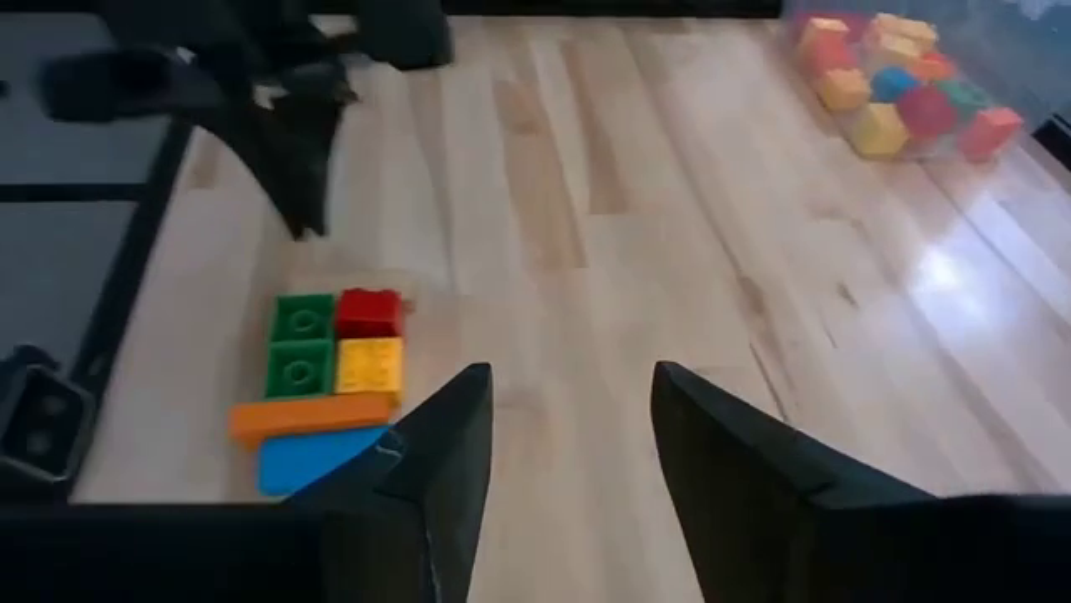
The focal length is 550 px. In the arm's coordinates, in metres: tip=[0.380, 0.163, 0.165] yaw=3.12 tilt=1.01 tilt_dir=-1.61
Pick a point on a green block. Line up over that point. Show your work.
Green block: at (298, 359)
Where the gripper would land: (539, 570)
Error right in the image ≈ -0.127 m
Error up in the image ≈ 0.093 m
Image right, in the arm's axes = (cos(yaw), sin(yaw)) = (cos(3.12), sin(3.12)) = (-1.000, 0.022)
Image up, in the arm's axes = (-sin(yaw), cos(yaw)) = (-0.022, -1.000)
Move = error right × image right + error up × image up = -0.127 × (-1.000, 0.022) + 0.093 × (-0.022, -1.000) = (0.125, -0.096) m
Target = tip + move = (0.380, 0.163) + (0.125, -0.096) = (0.505, 0.067) m
Distance to move = √(0.125² + (-0.096)²) = 0.158 m
Lined up before the move (within 0.02 m)? 0.158 ≥ 0.02, so no
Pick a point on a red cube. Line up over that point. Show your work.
Red cube: at (370, 312)
Where the gripper would land: (539, 570)
Error right in the image ≈ -0.093 m
Error up in the image ≈ 0.117 m
Image right, in the arm's axes = (cos(yaw), sin(yaw)) = (cos(3.12), sin(3.12)) = (-1.000, 0.022)
Image up, in the arm's axes = (-sin(yaw), cos(yaw)) = (-0.022, -1.000)
Move = error right × image right + error up × image up = -0.093 × (-1.000, 0.022) + 0.117 × (-0.022, -1.000) = (0.090, -0.119) m
Target = tip + move = (0.380, 0.163) + (0.090, -0.119) = (0.470, 0.044) m
Distance to move = √(0.090² + (-0.119)²) = 0.149 m
Lined up before the move (within 0.02 m)? 0.149 ≥ 0.02, so no
